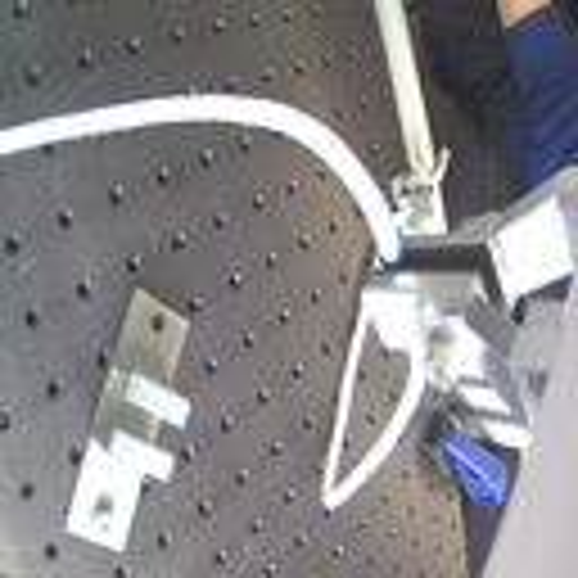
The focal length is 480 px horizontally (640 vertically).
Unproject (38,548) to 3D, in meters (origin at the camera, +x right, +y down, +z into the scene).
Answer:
(-0.107, 0.083, 0.180)

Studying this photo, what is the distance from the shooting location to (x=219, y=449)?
237mm

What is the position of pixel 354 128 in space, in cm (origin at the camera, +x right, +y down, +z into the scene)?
(4.4, -7.9, 30.0)

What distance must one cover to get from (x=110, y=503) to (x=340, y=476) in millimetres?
146

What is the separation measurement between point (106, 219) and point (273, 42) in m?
0.12

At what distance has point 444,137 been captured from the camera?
59.5 cm

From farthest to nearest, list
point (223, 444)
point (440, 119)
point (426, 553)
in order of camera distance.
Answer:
point (440, 119) → point (426, 553) → point (223, 444)

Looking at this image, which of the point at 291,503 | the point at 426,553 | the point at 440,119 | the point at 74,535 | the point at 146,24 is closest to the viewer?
the point at 74,535

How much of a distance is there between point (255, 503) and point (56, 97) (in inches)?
7.16

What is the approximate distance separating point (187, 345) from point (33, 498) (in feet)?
0.29

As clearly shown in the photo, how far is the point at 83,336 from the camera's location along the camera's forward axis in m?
0.20

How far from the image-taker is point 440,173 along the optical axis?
366mm

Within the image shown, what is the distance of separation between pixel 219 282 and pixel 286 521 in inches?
4.36

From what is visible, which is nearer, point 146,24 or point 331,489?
point 146,24

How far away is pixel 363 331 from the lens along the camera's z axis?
0.964 feet

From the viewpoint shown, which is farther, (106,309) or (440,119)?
(440,119)

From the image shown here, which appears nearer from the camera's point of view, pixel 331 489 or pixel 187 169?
pixel 187 169

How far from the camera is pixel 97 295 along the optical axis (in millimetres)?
199

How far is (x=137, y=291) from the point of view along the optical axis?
208 millimetres

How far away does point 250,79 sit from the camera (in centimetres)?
25.0

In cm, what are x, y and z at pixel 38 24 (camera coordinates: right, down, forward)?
(-10.8, -8.7, 18.0)

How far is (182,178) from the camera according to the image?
0.739 feet

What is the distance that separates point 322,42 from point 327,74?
1.6cm
